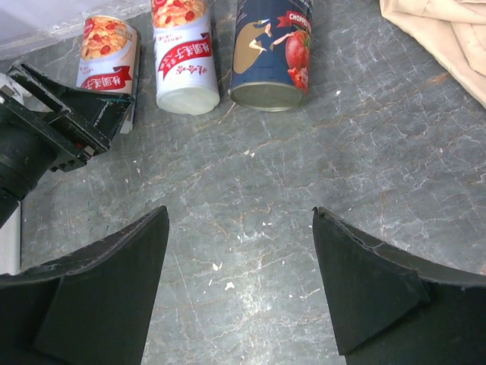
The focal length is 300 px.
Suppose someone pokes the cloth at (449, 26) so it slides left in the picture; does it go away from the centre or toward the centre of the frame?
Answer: toward the centre
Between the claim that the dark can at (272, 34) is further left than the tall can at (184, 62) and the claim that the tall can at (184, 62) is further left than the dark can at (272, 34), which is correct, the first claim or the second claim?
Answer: the second claim
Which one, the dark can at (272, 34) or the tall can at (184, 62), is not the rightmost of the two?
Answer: the tall can
